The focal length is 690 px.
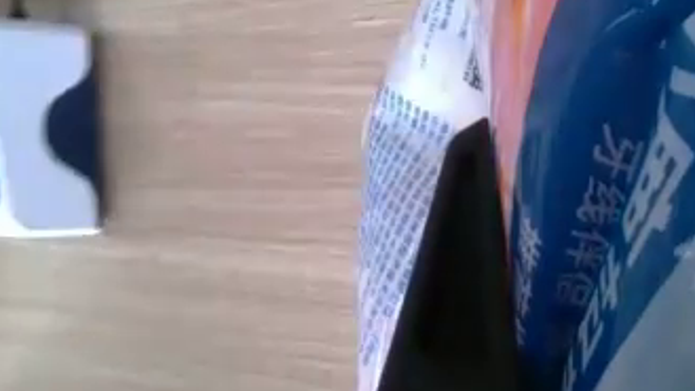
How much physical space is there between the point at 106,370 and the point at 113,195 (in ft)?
0.324

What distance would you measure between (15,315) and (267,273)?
19.0 cm

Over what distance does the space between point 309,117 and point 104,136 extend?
0.135 metres

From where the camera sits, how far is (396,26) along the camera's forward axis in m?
0.303

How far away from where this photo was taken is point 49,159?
1.243 feet

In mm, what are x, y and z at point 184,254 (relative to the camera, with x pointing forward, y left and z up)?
(374, 82, -31)

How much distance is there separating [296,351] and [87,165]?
0.156 meters

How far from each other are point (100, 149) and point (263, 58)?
0.119 meters

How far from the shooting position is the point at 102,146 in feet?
1.318

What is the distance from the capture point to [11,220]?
36.6cm

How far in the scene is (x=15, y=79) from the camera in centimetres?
36.3

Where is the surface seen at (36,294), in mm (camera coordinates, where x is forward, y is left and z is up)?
(436, 180, -58)

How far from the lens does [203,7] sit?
36.0 cm

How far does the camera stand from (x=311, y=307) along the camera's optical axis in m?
0.335

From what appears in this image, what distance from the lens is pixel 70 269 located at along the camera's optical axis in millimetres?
420

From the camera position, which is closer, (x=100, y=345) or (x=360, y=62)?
(x=360, y=62)

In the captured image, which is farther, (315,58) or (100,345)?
(100,345)

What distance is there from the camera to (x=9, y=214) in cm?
36.4

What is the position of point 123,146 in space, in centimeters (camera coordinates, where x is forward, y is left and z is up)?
(39.4, 11.9, 2.6)

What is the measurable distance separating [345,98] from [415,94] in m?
0.187
